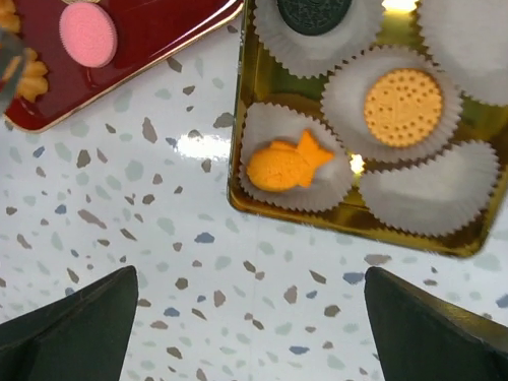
**Looking from the camera, on which side of the dark cookie would you find the round orange biscuit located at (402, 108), right or left?
(a) left
(b) right**
b

**With pixel x increasing to the right, is the round orange biscuit's x-coordinate minus the image centre's x negative or positive?
(a) negative
(b) positive**
b

**If the photo were read like a map with north at the top, which of the round orange biscuit or the dark cookie would be further south?
(a) the round orange biscuit
(b) the dark cookie**
a

**Should a centred tool travel away from or towards the right side of the frame to grab the red tray located at (159, 16)?
(a) towards
(b) away from**
b

